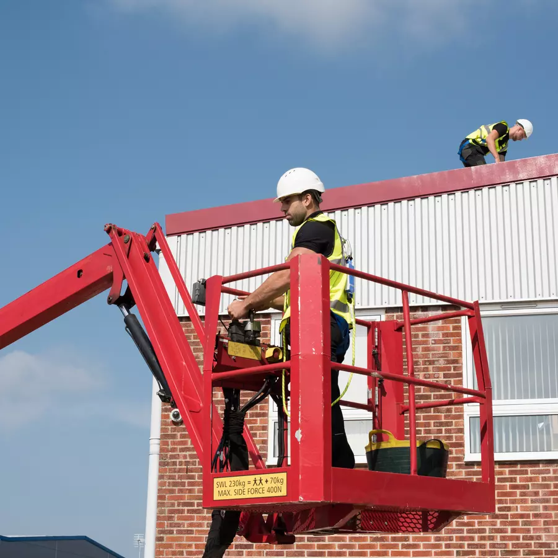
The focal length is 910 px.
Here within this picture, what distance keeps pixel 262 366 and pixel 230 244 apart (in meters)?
7.24

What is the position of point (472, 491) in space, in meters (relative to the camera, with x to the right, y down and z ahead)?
(1.44, 1.57, 6.76)

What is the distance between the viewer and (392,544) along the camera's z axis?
1116 centimetres

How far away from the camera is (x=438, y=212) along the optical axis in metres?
12.3

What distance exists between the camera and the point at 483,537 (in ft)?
36.0

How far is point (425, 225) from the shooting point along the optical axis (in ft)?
40.4

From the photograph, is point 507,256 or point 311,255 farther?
point 507,256

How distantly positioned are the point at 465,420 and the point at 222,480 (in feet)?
19.7

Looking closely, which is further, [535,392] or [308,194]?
[535,392]

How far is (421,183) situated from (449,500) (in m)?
6.51

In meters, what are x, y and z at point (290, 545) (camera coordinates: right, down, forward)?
(0.15, 3.39, 11.57)

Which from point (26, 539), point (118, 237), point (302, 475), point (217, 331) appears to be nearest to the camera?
point (302, 475)

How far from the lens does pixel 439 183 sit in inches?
483

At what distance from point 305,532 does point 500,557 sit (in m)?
5.37

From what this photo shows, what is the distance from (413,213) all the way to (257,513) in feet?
21.6

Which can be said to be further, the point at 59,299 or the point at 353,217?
the point at 353,217

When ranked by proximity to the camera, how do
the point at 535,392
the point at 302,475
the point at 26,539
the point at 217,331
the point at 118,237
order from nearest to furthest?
the point at 302,475, the point at 217,331, the point at 118,237, the point at 535,392, the point at 26,539

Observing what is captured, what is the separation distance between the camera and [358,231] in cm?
1262

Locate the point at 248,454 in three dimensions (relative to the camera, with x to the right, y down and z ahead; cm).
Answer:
(-24, 136, 710)

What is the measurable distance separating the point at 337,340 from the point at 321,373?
25.6 inches

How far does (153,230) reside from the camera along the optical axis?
827 centimetres

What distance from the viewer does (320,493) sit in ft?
18.4

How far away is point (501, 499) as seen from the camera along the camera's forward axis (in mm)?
11039
